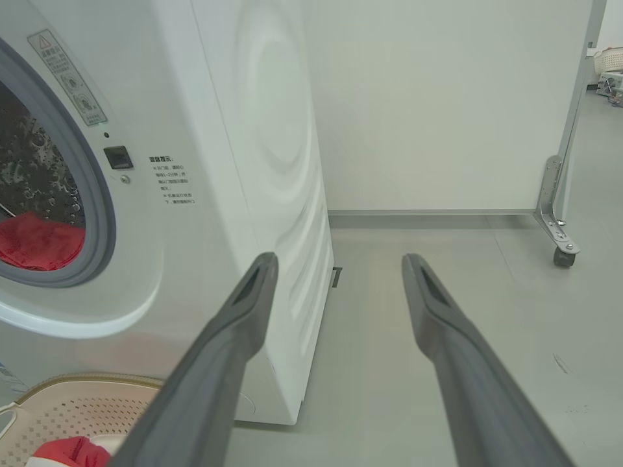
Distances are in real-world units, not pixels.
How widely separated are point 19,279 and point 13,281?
19mm

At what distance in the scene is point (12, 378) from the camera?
54.5cm

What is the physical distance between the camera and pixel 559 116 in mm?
725

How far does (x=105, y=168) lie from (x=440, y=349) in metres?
0.335

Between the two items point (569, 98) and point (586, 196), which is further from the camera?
point (586, 196)

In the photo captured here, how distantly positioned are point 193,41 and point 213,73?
0.031 metres

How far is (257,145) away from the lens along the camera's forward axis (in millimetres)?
374

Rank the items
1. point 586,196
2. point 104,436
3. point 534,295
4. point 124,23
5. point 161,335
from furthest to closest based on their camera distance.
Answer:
point 586,196 > point 534,295 > point 104,436 > point 161,335 > point 124,23

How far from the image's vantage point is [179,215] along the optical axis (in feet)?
0.971

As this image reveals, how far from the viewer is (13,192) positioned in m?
0.517

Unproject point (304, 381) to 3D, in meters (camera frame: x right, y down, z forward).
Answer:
(-0.015, 0.252, 0.522)

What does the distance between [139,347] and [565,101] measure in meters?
0.975

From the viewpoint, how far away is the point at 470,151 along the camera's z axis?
804mm

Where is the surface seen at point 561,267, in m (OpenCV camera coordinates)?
(0.613, 0.082, 0.737)

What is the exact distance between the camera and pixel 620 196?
99.1 cm

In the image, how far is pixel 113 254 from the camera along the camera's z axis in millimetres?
365

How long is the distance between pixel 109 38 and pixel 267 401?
442mm

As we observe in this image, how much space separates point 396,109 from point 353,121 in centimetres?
11.1

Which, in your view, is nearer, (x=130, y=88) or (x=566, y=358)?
(x=130, y=88)

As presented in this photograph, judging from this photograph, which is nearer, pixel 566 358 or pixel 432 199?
pixel 566 358

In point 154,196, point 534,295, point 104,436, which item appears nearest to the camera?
point 154,196

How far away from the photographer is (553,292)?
0.671 metres

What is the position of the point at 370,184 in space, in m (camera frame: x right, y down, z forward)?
(0.165, -0.138, 0.902)
